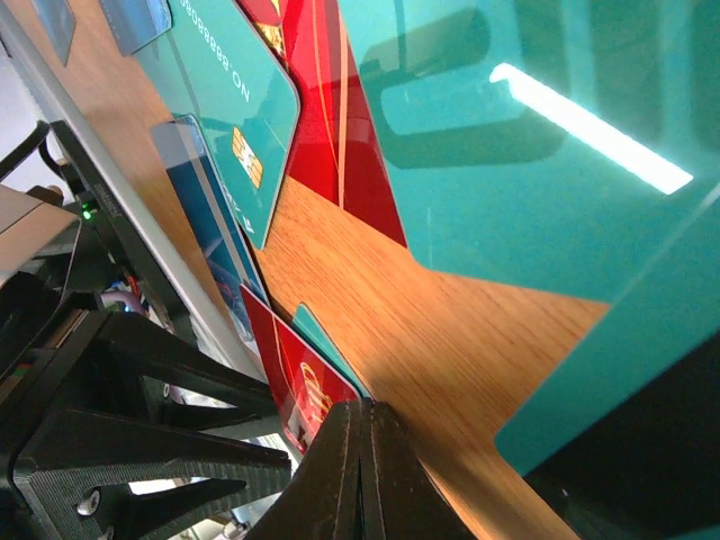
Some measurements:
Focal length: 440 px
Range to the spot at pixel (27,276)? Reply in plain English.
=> It's about 5.0 inches away.
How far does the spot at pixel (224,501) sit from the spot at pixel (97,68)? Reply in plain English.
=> Roughly 6.6 inches.
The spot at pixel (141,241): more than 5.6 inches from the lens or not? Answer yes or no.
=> yes
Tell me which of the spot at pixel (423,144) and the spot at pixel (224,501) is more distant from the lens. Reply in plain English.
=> The farther one is the spot at pixel (224,501).
